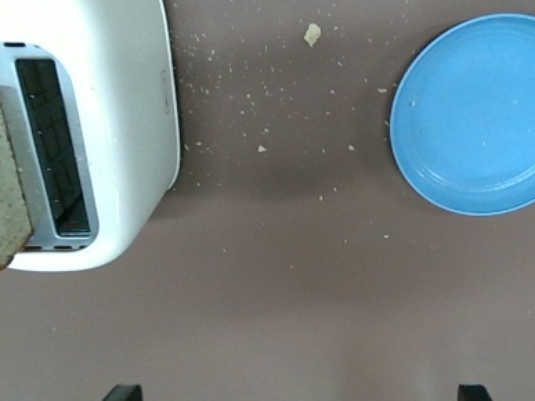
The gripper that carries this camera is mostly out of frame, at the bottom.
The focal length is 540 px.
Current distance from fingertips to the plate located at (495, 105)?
0.416 m

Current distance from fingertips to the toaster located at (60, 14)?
0.281 m

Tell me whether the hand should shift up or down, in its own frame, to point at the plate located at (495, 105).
up

